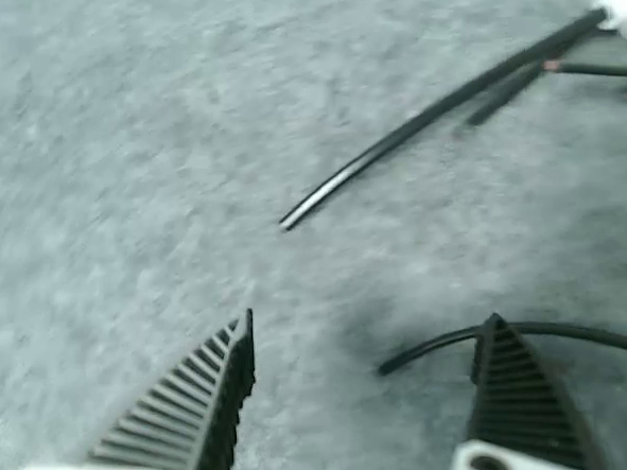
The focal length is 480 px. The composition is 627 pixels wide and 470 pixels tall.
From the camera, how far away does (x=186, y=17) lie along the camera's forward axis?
0.177 meters

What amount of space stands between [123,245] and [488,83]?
126 mm

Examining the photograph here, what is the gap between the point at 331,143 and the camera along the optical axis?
0.156 m

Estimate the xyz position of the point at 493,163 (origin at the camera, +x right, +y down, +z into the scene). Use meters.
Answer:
(0.054, -0.021, 0.147)

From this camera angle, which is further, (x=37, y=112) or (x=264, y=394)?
(x=37, y=112)

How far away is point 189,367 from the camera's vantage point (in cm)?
9.7

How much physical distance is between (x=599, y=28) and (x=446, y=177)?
69mm

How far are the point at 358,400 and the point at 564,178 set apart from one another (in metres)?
0.087

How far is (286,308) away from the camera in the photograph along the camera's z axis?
5.64 inches

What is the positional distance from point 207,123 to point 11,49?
3.62 inches

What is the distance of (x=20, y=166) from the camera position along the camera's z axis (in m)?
0.173

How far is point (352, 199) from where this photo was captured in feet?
0.491

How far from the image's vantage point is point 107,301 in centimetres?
15.3

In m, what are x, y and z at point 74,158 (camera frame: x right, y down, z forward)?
(-0.086, -0.027, 0.170)

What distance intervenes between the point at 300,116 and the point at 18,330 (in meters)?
0.117

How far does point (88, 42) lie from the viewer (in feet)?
0.595

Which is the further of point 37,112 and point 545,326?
point 37,112

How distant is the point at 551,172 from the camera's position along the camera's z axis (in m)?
0.144

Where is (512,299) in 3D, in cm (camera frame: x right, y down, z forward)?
(5.5, 1.8, 13.5)

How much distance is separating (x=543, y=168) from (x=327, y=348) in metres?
0.082
